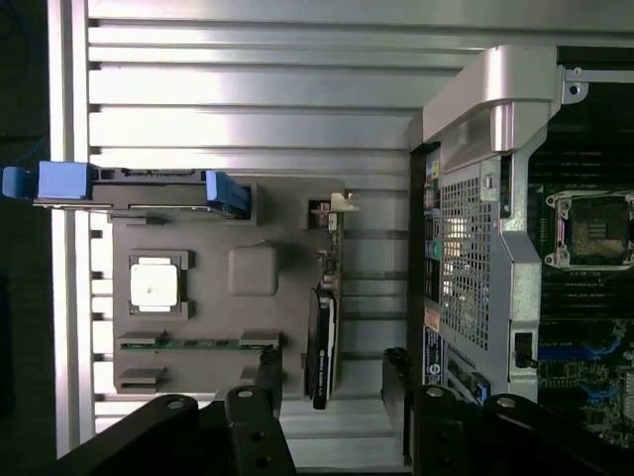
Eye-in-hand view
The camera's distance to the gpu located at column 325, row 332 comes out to thirty centimetres.
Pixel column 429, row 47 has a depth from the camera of thirty-seven centimetres.
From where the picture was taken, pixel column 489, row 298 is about twenty-four centimetres away.
